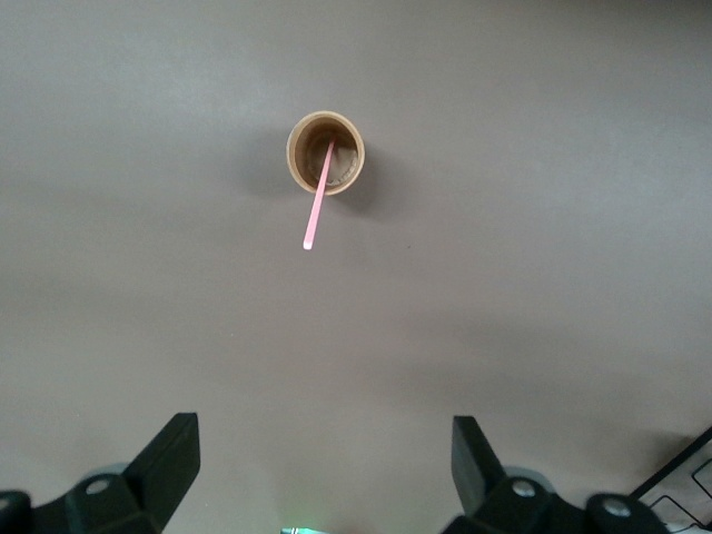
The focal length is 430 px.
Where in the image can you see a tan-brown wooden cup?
(320, 150)

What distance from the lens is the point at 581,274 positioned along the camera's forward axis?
0.588 meters

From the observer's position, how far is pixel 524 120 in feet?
1.799

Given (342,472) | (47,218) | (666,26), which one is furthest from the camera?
(342,472)

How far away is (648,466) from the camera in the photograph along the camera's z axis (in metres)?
0.645

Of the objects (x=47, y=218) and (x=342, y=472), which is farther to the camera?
(x=342, y=472)

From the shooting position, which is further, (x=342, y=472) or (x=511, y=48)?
(x=342, y=472)

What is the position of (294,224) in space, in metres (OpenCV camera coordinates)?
(-0.086, -0.059, 0.576)

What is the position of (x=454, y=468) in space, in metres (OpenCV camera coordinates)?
(0.032, 0.067, 0.144)

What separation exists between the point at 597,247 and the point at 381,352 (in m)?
0.329

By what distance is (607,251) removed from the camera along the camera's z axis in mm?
582

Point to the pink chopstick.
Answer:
[316, 207]

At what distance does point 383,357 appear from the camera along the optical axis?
61.2 centimetres

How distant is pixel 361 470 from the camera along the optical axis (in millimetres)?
647

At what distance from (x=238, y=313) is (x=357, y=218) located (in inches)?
8.33

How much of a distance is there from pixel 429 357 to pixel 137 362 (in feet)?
1.375

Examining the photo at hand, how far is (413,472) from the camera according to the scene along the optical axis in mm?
648

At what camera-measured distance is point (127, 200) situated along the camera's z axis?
570mm

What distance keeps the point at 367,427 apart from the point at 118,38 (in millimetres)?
617
